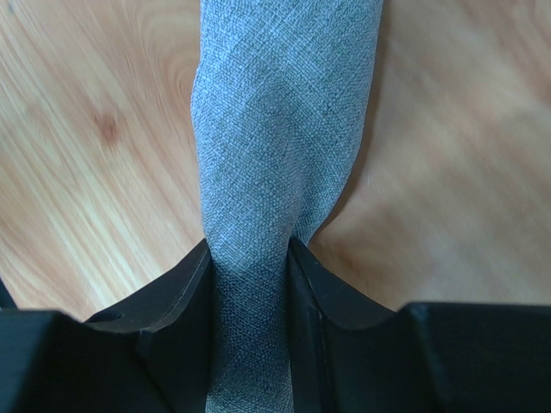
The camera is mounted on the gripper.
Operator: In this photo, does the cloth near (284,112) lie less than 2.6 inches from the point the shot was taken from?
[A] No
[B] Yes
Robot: A
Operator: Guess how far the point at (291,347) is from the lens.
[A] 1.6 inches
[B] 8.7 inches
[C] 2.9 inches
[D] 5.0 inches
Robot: D
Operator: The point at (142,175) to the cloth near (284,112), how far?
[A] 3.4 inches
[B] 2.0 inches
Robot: A
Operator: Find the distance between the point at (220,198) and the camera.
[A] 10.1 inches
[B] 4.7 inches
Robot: B
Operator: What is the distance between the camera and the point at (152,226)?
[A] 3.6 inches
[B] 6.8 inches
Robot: B
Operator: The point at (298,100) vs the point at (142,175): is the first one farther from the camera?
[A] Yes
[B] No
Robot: B
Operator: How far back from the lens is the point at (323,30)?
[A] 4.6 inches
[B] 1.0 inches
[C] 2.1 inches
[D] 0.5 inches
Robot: A
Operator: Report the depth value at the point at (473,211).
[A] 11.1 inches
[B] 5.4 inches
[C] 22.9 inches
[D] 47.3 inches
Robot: B
